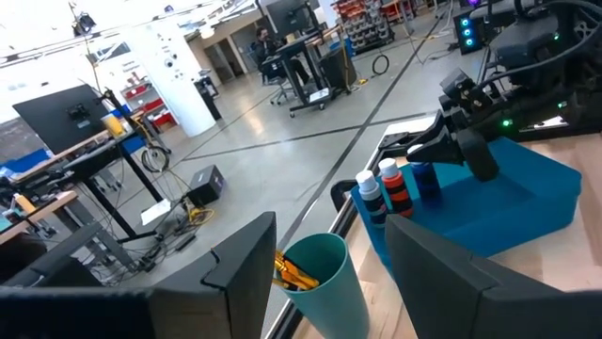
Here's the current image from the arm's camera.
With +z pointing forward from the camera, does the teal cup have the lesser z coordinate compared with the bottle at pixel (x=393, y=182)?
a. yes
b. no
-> a. yes
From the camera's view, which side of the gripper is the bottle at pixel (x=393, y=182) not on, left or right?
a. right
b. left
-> b. left
